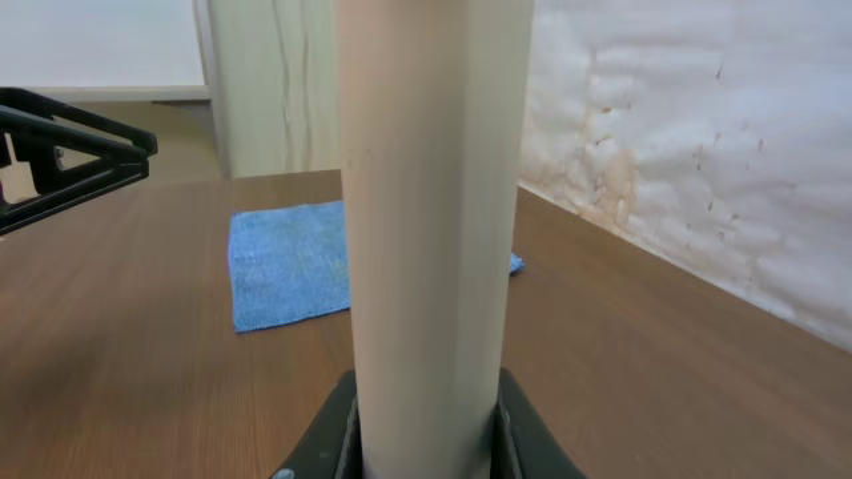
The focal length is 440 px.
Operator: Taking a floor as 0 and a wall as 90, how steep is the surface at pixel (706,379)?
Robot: About 0°.
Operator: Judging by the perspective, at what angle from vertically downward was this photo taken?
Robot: About 65°.
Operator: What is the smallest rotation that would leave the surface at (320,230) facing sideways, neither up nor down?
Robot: About 89°.
